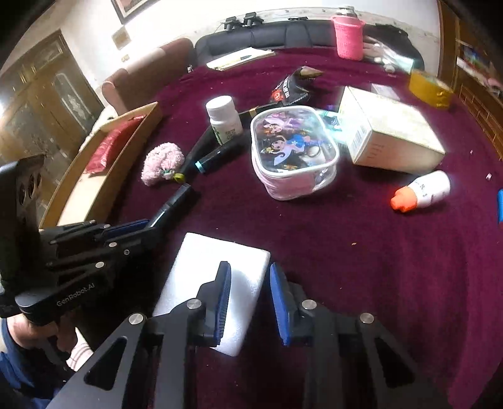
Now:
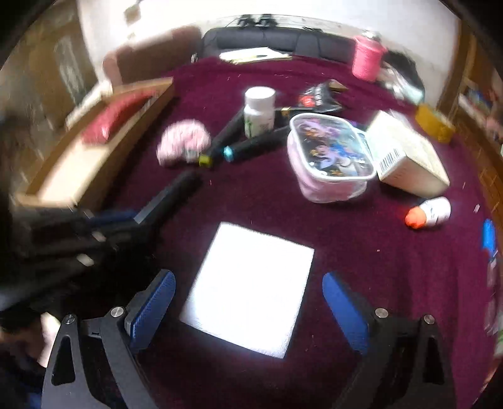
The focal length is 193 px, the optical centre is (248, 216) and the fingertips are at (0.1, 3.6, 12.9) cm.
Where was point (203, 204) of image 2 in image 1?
[176, 219]
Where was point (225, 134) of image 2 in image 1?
[198, 147]
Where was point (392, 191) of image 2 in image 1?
[375, 173]
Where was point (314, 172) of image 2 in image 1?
[267, 171]
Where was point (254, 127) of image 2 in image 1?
[221, 135]
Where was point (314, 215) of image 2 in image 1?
[282, 214]
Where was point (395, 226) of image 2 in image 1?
[379, 212]
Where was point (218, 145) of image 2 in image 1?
[191, 160]
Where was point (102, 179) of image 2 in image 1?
[102, 203]
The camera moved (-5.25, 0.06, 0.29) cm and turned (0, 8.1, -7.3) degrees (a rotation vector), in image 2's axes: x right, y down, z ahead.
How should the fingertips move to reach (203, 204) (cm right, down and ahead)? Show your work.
Match in image 1: (176, 219)
Lens distortion: small
Corrected for the turn = (176, 219) rotated by (0, -8.1, 7.3) degrees = (143, 208)
Parallax in x = 143 - 203 = -60 px
Pixels from centre = 143 - 248 = -105 px
Depth = (focal length * move right - pixels from centre * move ahead) / parallax = (193 * (-5.25) - (-105) * 0.29) / (-60) = (-1013.25 - (-30.45)) / (-60) = -982.8 / (-60) = 16.4 cm
Right of the camera = (x - centre x) * depth / focal length = (203 - 248) * 16.4 / 193 = -3.8 cm
Down from the camera = (y - centre y) * depth / focal length = (204 - 216) * 16.4 / 193 = -1.0 cm
From the fingertips = (right, down, depth) - fingertips = (-3.8, -1.0, 16.4) - (0.1, 3.6, 12.9) = (-3.9, -4.6, 3.5) cm
Between the fingers? no
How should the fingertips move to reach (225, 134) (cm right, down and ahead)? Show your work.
Match in image 1: (198, 147)
Lens distortion: small
Corrected for the turn = (198, 147) rotated by (0, -8.1, 7.3) degrees = (177, 136)
Parallax in x = 177 - 225 = -48 px
Pixels from centre = 177 - 248 = -71 px
Depth = (focal length * move right - pixels from centre * move ahead) / parallax = (193 * (-5.25) - (-71) * 0.29) / (-48) = (-1013.25 - (-20.59)) / (-48) = -992.66 / (-48) = 20.7 cm
Right of the camera ~ -2.6 cm
Down from the camera ~ -9.4 cm
From the fingertips = (right, down, depth) - fingertips = (-2.6, -9.4, 20.7) - (0.1, 3.6, 12.9) = (-2.7, -13.0, 7.8) cm
Between the fingers? no
